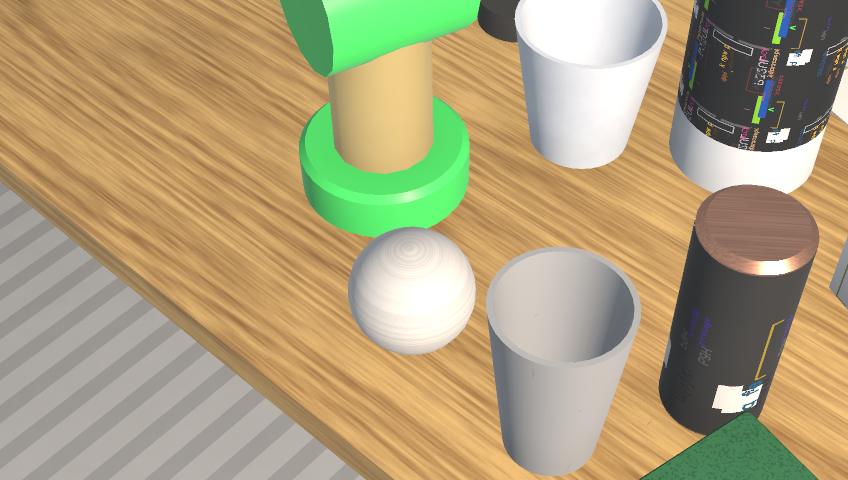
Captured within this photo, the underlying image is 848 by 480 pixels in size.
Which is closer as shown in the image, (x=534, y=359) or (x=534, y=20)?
(x=534, y=359)

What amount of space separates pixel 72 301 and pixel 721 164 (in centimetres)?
113.7

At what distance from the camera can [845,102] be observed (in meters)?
0.769

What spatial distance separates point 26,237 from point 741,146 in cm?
126.2

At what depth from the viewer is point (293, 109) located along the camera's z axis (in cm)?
77.6

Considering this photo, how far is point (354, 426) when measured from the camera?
61.7 centimetres

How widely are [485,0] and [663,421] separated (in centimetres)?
33.0

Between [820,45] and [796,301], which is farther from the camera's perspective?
[820,45]

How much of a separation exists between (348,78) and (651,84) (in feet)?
0.778

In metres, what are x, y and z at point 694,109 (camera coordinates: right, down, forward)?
(0.155, -0.075, 0.694)

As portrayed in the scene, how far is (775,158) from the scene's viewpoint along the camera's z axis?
69.1cm

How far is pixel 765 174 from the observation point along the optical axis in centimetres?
70.0

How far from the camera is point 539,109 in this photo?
709mm

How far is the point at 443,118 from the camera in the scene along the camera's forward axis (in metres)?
0.716

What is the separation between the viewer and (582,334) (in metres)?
0.585

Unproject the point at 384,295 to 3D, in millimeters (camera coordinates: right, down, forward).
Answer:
(-20, 28, 602)

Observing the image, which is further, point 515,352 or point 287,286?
point 287,286
